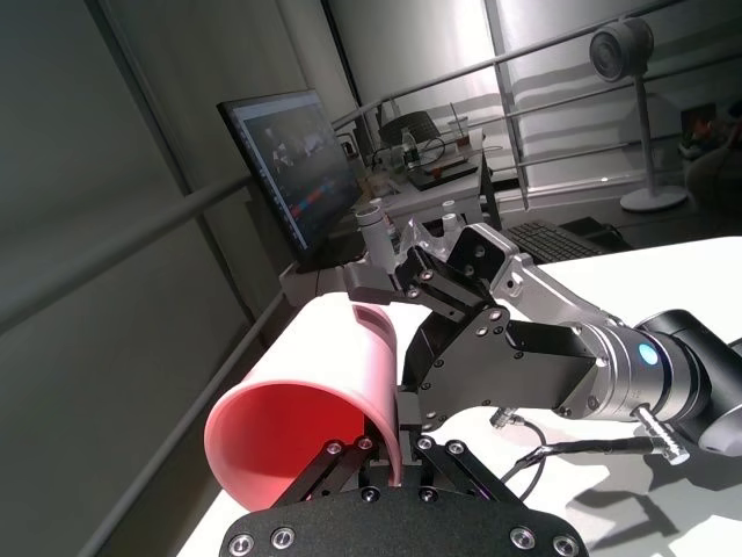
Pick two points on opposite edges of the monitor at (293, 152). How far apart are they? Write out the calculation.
Real size ≈ 36.6 cm
Endpoints: (265, 98), (332, 226)
Apparent size = √((332 - 265)² + (226 - 98)²) = 144 px
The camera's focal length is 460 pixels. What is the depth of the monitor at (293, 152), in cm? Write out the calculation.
Depth = focal length · real size / apparent size = 460 · 36.6 / 144 = 116.9 cm
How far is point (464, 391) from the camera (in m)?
0.239
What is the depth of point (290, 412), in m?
0.201
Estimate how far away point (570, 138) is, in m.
2.988
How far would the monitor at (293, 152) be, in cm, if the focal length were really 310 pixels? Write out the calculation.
Depth = focal length · real size / apparent size = 310 · 36.6 / 144 = 78.8 cm
